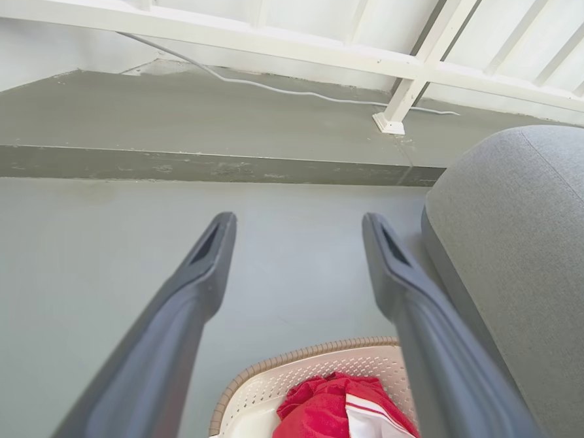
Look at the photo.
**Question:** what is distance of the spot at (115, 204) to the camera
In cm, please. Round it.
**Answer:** 54

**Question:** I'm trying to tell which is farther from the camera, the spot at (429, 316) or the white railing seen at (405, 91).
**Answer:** white railing seen at (405, 91)

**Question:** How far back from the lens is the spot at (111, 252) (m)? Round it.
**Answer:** 0.49

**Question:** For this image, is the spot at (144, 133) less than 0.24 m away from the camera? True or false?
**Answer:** False.

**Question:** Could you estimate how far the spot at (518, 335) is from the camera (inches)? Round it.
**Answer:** 17

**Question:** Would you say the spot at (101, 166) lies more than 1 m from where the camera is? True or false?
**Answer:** False.

